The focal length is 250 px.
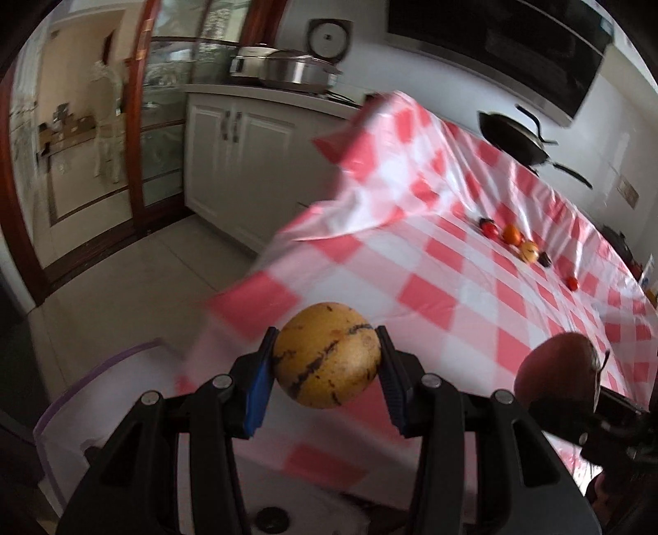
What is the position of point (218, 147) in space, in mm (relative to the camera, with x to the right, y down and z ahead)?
(-486, -549, 950)

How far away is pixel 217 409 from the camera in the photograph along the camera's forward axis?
0.201 feet

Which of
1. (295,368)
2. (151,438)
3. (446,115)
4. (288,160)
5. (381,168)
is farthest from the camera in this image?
(446,115)

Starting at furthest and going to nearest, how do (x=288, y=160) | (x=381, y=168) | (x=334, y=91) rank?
(x=334, y=91) → (x=288, y=160) → (x=381, y=168)

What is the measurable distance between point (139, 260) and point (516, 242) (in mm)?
1476

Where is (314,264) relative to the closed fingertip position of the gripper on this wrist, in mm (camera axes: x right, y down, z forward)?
(-12, -40, 90)

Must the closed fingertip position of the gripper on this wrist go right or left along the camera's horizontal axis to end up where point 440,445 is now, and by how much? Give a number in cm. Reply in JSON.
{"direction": "right", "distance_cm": 2.8}

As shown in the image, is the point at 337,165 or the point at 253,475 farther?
the point at 337,165

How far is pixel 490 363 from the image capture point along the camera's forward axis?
0.181 m

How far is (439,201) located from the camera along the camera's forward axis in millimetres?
390

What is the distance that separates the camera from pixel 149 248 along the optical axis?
3.616ft

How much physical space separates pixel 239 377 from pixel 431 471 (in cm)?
6.7

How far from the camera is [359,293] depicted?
0.208 metres

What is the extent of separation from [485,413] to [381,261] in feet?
0.657

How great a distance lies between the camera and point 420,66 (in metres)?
0.826

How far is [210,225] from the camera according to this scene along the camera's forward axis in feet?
4.461

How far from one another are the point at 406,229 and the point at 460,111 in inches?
38.70

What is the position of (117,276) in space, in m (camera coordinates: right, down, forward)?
(-1.011, 0.026, 0.906)

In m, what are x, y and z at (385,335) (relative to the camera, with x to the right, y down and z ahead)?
(0.025, 0.028, 0.106)

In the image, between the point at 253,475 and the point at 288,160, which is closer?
the point at 253,475

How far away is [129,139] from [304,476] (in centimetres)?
145.7

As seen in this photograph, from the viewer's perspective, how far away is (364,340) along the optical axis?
0.093m

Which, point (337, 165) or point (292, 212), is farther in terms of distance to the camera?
point (292, 212)

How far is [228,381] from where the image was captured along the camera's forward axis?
7.4cm

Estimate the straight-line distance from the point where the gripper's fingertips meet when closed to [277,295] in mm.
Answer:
66

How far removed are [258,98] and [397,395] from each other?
93.9cm

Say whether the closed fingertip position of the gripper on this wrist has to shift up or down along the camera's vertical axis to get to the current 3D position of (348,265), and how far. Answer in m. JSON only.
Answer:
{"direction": "up", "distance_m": 0.040}
